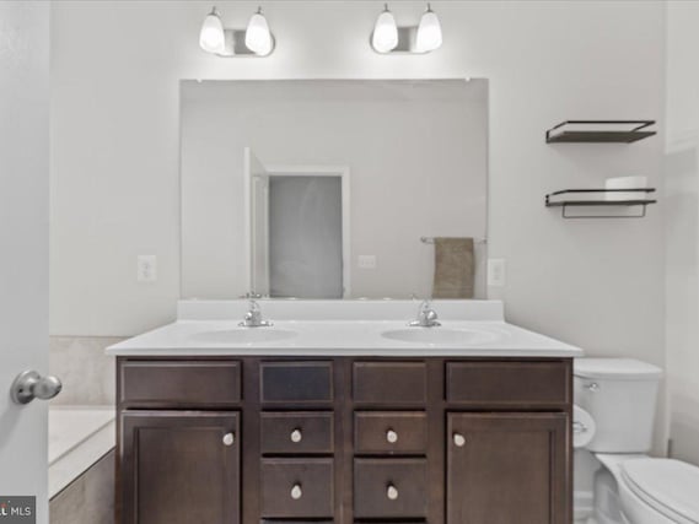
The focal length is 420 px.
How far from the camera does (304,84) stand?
195 centimetres

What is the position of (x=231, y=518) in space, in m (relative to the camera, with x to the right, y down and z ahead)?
(-0.38, 0.83, 1.37)

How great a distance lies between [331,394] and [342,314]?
1.84 ft

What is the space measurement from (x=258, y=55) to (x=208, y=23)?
246 millimetres

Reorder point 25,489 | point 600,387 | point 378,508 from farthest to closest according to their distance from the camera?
point 600,387 → point 378,508 → point 25,489

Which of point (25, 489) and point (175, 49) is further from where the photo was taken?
point (175, 49)

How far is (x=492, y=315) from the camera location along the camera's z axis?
1.93 meters

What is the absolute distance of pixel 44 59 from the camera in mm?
842

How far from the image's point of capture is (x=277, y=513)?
1376mm

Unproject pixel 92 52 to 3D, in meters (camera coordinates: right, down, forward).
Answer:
(-1.18, -0.97, 1.93)

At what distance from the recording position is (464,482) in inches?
54.2

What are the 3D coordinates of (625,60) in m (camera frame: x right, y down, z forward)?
(1.27, -0.93, 1.97)

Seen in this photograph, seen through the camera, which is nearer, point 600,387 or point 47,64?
point 47,64

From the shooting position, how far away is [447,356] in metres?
1.40

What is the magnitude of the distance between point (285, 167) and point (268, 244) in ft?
1.20

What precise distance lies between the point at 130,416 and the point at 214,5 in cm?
178

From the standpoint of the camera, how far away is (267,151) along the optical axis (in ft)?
6.41

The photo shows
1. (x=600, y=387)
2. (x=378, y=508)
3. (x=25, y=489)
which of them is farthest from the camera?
(x=600, y=387)

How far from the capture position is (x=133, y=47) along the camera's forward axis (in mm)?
1935

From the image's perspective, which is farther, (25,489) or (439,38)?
(439,38)

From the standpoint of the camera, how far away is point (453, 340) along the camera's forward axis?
5.77 ft

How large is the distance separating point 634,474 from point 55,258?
253cm

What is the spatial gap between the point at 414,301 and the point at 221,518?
1120 millimetres
